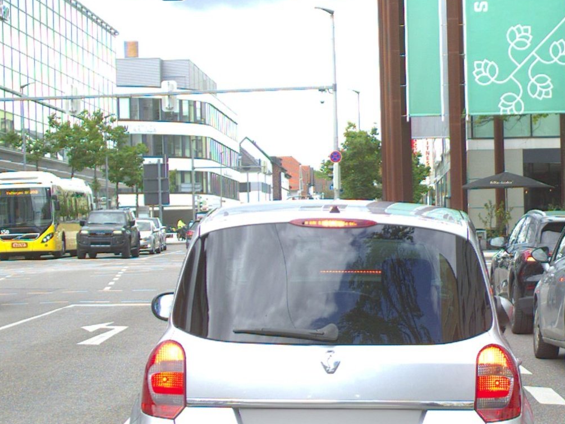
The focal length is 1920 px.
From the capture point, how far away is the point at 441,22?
65530 mm

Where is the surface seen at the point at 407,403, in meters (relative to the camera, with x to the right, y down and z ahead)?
(0.49, 0.74, 7.46)

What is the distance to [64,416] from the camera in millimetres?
14291

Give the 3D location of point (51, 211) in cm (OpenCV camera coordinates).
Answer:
(-882, -1, 7412)

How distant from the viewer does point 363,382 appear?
7.46 metres

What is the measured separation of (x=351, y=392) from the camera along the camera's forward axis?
7.60m

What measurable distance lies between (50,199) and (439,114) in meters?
16.9

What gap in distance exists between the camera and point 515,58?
65.4 metres

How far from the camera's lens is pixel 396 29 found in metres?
79.5

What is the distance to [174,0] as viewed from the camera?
3534cm

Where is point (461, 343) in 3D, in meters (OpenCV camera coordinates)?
(0.70, 0.51, 7.49)

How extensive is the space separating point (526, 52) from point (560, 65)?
1259 mm

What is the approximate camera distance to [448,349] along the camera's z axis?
7.48 m

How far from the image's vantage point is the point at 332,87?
6614cm
